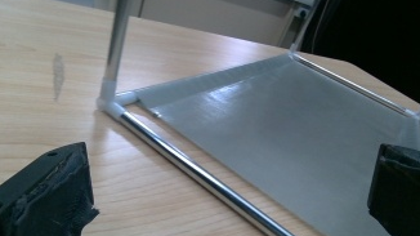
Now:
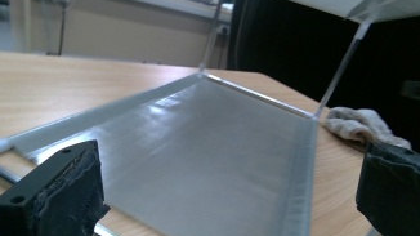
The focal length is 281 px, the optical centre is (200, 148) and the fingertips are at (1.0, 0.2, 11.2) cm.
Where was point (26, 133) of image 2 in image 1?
[148, 89]
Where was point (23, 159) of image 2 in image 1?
[147, 113]
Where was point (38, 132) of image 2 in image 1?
[157, 89]
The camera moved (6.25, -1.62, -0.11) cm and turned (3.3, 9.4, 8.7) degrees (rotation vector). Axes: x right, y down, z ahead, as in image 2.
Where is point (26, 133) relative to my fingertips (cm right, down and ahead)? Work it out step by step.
Same point in image 1: (148, 89)
Lens distortion: small
With the camera's turn undone = (148, 89) rotated by (-3.3, -9.4, -8.7) degrees = (92, 116)
Parallax in x = 92 − 26 = 66 px
Pixels from centre = 92 − 200 = -108 px
Depth = (focal length × move right − pixels from centre × move ahead) / parallax = (281 × 6.25 − (-108) × (-0.11)) / 66 = (1756.25 − 11.88) / 66 = 1744.37 / 66 = 26.4 cm
Right of the camera ≈ -16.5 cm
Down from the camera ≈ -1.4 cm
From the fingertips = (right, down, depth) − fingertips = (-16.5, -1.4, 26.4) − (1.0, 0.2, 11.2) = (-17.5, -1.6, 15.2) cm
Between the fingers? no
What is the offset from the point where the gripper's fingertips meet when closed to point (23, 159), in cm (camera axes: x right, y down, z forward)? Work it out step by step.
Same point in image 1: (147, 113)
Lens distortion: small
With the camera's turn undone = (147, 113) rotated by (-3.3, -9.4, -8.7) degrees = (94, 140)
Parallax in x = 94 − 23 = 71 px
Pixels from centre = 94 − 200 = -106 px
Depth = (focal length × move right − pixels from centre × move ahead) / parallax = (281 × 6.25 − (-106) × (-0.11)) / 71 = (1756.25 − 11.66) / 71 = 1744.59 / 71 = 24.6 cm
Right of the camera = (x − centre x) × depth / focal length = (23 − 200) × 24.6 / 281 = -15.5 cm
Down from the camera = (y − centre y) × depth / focal length = (159 − 148) × 24.6 / 281 = 1.0 cm
From the fingertips = (right, down, depth) − fingertips = (-15.5, 1.0, 24.6) − (1.0, 0.2, 11.2) = (-16.5, 0.8, 13.4) cm
Between the fingers? no
